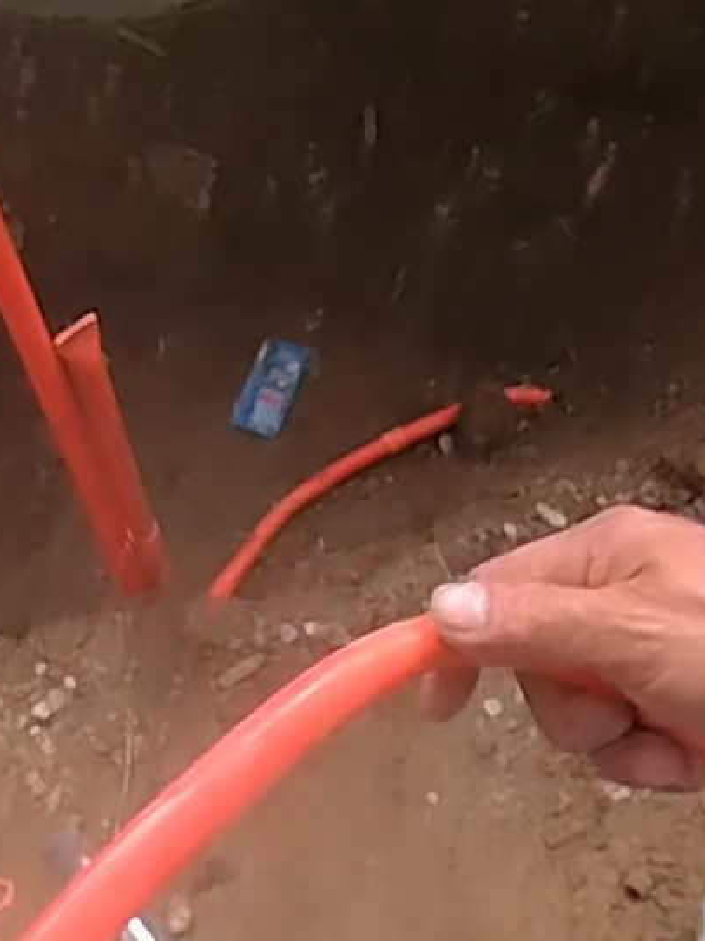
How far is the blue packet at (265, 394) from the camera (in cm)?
130.2
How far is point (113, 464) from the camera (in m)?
0.809
